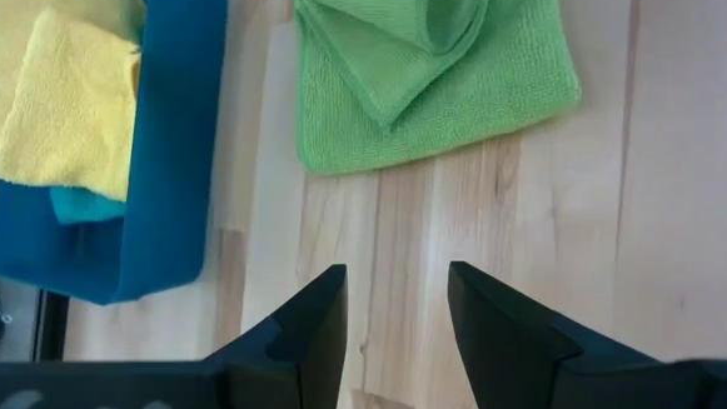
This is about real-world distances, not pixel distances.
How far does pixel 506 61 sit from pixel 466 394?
167 millimetres

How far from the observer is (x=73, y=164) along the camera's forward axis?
1.037 ft

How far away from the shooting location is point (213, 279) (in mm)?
296

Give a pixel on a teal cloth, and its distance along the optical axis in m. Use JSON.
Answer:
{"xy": [86, 207], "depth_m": 0.338}

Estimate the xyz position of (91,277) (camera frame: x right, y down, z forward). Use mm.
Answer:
(-213, 57, 312)

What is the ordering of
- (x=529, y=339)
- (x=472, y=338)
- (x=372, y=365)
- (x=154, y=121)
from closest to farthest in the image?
1. (x=529, y=339)
2. (x=472, y=338)
3. (x=372, y=365)
4. (x=154, y=121)

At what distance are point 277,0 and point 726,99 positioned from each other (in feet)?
0.87

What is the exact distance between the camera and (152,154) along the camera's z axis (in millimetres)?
255

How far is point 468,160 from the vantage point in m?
0.21

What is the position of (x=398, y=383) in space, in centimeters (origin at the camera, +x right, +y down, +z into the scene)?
(1.9, 9.9, 22.2)

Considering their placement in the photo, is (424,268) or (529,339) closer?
(529,339)

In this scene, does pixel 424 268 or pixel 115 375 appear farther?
pixel 424 268

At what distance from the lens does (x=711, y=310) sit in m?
0.16

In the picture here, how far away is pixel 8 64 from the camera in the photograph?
30.7 cm

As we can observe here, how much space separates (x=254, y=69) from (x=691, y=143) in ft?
0.85

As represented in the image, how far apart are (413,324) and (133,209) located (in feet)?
0.59

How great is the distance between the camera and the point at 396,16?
7.90 inches

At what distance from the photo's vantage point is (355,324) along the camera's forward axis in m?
0.24
